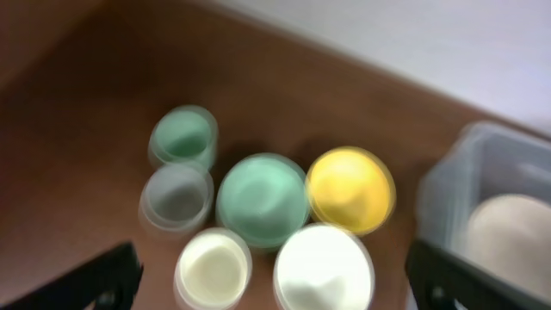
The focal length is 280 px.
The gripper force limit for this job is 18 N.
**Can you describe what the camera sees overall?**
A blurry view shows a group of round, open containers in several colours on a brown surface. A pale, see-through bin sits at the right with something light inside it, and dark gripper tips show at the lower edges.

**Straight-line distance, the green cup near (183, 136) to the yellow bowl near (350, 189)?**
10.3in

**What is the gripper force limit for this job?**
18 N.

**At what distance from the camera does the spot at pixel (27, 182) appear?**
15.9in

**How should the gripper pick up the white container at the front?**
Grip it gently by the rim or sides.

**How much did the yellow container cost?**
The photo can't tell.

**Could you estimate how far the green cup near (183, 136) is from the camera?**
15.4in

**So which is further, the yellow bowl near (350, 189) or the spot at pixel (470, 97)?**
the spot at pixel (470, 97)

